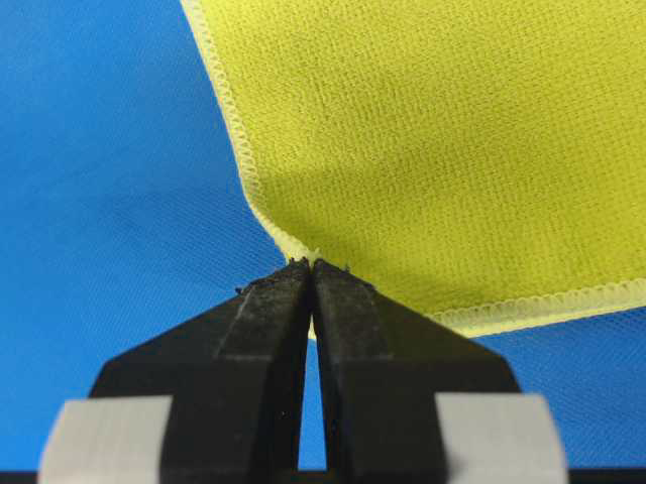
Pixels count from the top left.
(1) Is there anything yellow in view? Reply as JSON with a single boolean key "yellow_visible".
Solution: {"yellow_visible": true}
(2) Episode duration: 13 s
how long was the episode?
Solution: The episode lasted 13 s.
(3) Could you estimate how far point x=49, y=104 is from the camera? No need to be exact.
Solution: Estimated at 0.22 m.
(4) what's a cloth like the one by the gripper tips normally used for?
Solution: Wiping or drying things
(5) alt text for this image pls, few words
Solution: Black gripper at corner of yellow cloth on blue
